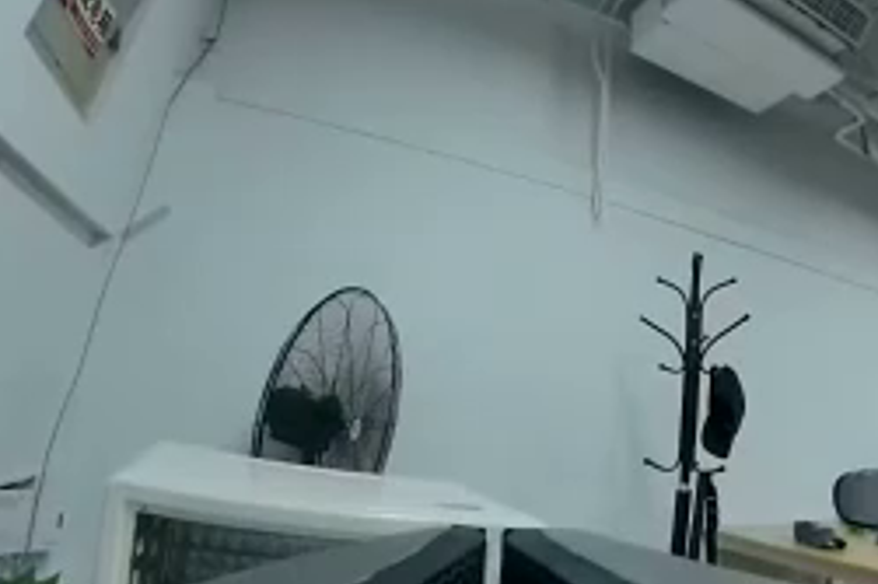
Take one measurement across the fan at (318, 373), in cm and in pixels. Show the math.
Physical size ≈ 35.0 cm
Edge pixels: (275, 366), (395, 387)
Size in pixels = √((395 - 275)² + (387 - 366)²) = 122 px
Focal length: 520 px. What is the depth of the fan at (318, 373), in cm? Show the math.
Distance = focal length × physical size / size in pixels = 520 × 35.0 / 122 = 149.2 cm
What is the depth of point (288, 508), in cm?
42.6
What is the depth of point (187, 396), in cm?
159.6
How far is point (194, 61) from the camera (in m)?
1.855
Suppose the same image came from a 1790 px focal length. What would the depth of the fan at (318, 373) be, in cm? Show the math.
Distance = focal length × physical size / size in pixels = 1790 × 35.0 / 122 = 513.5 cm
